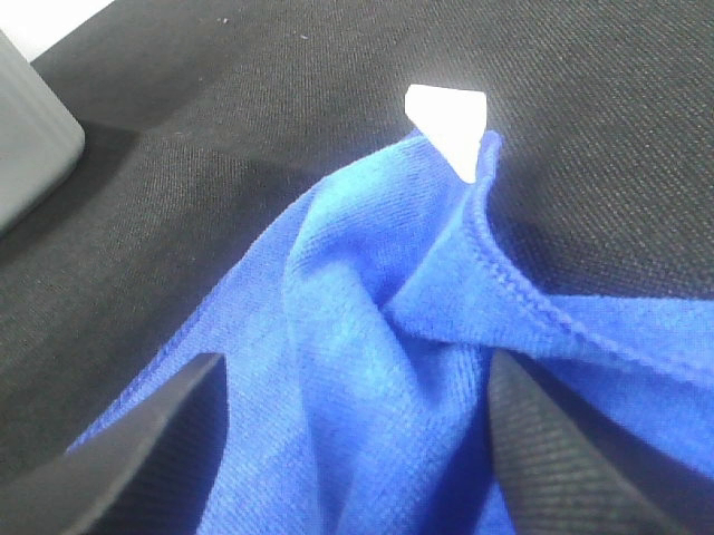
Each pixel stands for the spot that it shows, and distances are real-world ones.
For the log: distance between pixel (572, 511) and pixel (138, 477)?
6.1 cm.

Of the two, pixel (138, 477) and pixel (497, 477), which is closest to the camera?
Pixel (138, 477).

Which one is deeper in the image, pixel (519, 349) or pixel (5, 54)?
Pixel (5, 54).

